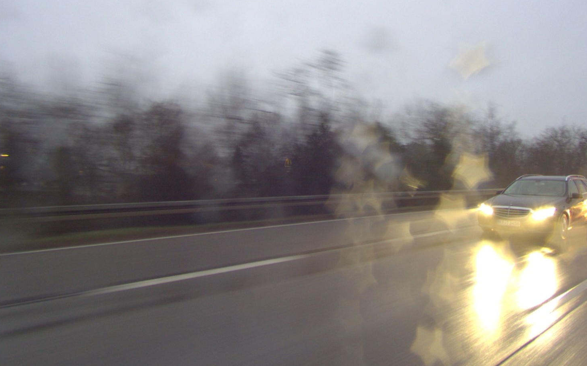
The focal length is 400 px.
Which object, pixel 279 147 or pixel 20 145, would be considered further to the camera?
pixel 279 147

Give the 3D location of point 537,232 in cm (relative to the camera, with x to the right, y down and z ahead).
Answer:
(577, 113, 947)

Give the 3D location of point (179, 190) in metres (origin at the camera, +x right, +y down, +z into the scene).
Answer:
(-3.62, 0.22, 12.59)

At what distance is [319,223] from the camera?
11.8 metres

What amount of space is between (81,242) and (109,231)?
135cm

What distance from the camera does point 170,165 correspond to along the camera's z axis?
12.2 meters

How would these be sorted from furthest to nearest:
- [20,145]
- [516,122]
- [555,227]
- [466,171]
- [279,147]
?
[516,122] > [466,171] > [279,147] > [20,145] > [555,227]

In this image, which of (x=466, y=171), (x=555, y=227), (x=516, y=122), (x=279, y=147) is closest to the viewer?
(x=555, y=227)

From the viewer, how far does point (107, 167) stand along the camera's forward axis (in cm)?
1177

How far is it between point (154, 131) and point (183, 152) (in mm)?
1118

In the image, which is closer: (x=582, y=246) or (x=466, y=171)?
(x=582, y=246)

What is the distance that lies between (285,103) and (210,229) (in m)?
9.20

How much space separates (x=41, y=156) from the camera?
12.7 metres

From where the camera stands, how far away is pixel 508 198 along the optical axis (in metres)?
9.53

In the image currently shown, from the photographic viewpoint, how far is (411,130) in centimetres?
2513

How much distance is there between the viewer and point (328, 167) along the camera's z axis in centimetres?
1891

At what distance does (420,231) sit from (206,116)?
28.9ft

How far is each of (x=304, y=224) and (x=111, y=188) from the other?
17.5 ft

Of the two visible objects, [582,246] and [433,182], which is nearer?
[582,246]

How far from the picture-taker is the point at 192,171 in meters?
12.6

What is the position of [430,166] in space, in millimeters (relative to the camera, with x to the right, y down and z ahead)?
(7610, -873, 22040)

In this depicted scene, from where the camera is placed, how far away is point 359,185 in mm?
18063

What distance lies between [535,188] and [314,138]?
27.1 feet
